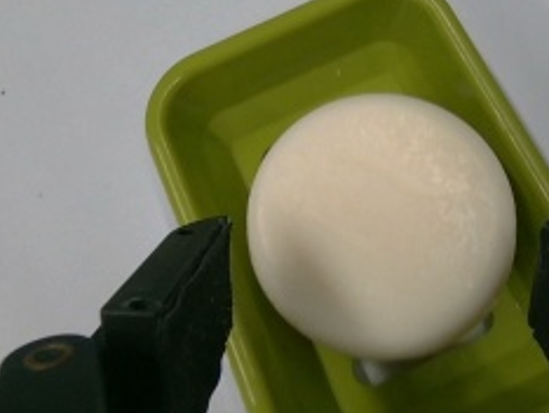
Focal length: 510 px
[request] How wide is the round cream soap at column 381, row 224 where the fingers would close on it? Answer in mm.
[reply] Approximately 63 millimeters.
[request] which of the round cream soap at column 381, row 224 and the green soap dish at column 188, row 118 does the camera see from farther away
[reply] The green soap dish.
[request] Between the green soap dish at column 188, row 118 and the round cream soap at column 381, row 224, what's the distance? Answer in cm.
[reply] Approximately 7.2 centimeters.
